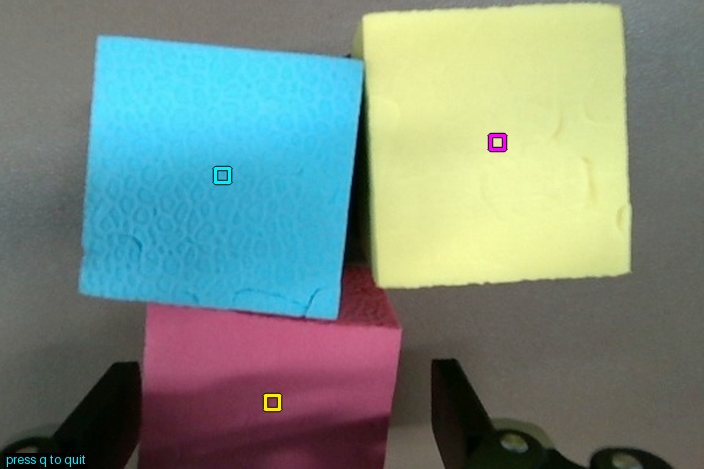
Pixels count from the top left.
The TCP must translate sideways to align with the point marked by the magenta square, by 4.9 centimeters right.
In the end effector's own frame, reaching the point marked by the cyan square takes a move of 1.1 centimeters left, 6.5 centimeters up and 4.1 centimeters back.
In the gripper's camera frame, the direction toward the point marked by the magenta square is up.
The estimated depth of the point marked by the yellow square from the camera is 12.1 centimeters.
